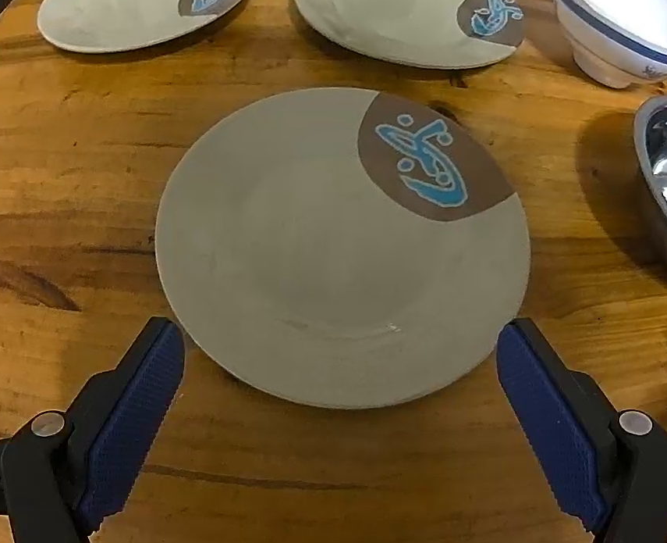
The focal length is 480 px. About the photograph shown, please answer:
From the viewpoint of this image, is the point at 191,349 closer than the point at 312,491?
No

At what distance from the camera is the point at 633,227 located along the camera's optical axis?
20.8 cm

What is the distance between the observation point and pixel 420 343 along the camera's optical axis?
0.549 ft

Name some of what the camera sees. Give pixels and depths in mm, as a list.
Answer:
- round wooden table (27,158): 204 mm

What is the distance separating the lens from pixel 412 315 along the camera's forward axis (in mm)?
176

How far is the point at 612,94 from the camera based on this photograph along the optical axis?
0.851 ft

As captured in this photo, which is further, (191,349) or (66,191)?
(66,191)

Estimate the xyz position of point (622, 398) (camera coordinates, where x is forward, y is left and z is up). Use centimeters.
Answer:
(16.6, -11.6, -5.6)

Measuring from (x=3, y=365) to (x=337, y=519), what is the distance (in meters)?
0.138

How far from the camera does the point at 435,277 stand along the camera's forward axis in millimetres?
184

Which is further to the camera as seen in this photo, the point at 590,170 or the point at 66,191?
the point at 590,170

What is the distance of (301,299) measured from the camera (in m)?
0.177

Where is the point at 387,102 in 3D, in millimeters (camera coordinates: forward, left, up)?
(217, -26, 80)

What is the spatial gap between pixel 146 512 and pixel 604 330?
19.0 cm

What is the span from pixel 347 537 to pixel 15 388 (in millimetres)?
133

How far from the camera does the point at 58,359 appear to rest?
0.529 feet

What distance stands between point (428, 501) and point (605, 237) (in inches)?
5.77

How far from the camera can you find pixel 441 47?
249 millimetres
